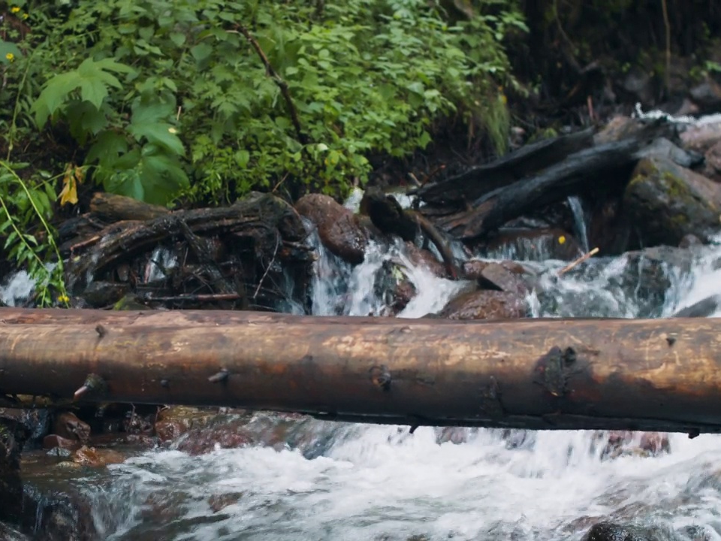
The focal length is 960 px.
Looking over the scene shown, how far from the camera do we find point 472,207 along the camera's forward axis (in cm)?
791

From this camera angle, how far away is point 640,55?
1272 cm

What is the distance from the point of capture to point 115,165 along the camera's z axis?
6.74 metres

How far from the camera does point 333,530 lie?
4089 mm

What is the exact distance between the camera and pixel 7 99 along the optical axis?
705 cm

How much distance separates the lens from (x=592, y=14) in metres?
12.5

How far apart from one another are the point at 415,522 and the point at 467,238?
3.77 m

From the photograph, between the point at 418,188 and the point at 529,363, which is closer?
the point at 529,363

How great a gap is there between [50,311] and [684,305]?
184 inches

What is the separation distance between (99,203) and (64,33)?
6.63 ft

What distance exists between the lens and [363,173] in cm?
774

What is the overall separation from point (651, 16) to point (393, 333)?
11336 mm

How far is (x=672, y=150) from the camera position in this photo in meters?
8.34

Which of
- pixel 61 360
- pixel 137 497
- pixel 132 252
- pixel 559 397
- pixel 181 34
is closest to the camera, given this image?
pixel 559 397

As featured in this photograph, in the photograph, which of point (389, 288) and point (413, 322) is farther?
point (389, 288)

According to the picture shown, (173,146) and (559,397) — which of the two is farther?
(173,146)

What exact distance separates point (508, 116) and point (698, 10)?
4466mm

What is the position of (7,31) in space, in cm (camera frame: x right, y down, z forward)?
(-285, -192, 761)

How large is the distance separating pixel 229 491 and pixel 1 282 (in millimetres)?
2742

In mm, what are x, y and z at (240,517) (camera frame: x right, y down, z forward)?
(-531, 1093, 4228)

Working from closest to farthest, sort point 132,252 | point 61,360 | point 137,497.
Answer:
point 61,360 → point 137,497 → point 132,252

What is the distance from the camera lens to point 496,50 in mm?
10349

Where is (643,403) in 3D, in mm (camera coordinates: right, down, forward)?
(703, 332, 2417)
